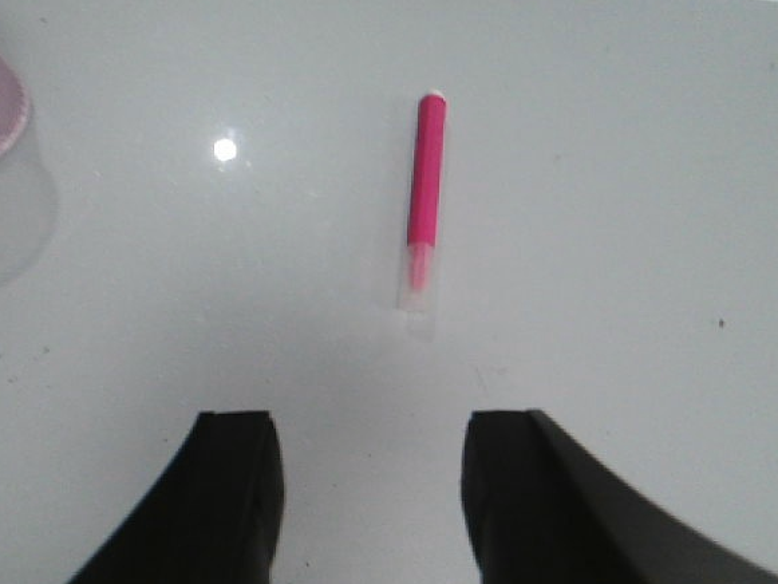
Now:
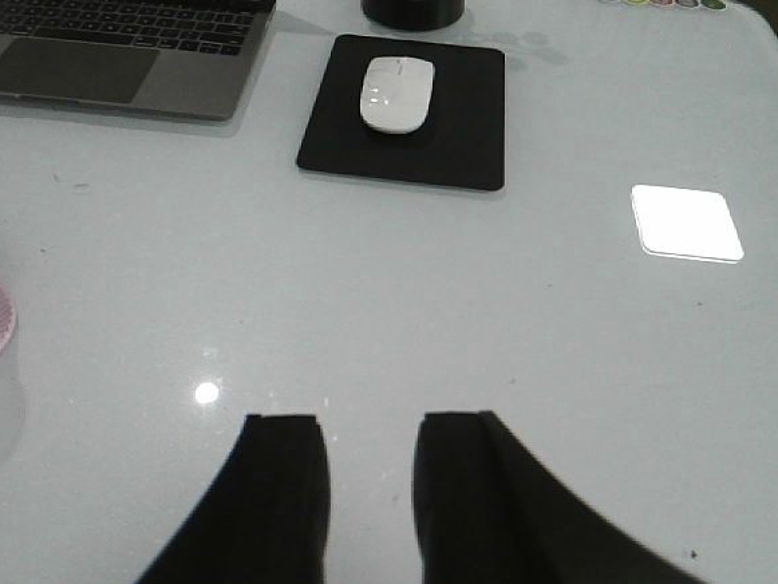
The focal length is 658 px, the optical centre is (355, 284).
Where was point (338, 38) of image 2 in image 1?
out of view
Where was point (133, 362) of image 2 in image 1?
[156, 147]
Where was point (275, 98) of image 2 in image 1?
out of view
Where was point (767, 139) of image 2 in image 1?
out of view
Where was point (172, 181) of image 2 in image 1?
out of view
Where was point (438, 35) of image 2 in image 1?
out of view
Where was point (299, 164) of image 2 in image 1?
out of view
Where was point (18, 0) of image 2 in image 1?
out of view
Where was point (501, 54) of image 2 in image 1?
out of view
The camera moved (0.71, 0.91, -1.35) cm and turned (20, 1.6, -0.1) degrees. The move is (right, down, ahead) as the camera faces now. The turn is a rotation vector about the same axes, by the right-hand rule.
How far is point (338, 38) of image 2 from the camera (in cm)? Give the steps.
Match in image 1: out of view, so can't triangulate
Depth by eye ~ 65.0 cm
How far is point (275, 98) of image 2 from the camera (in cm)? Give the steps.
Match in image 1: out of view, so can't triangulate
Depth by eye ~ 58.4 cm
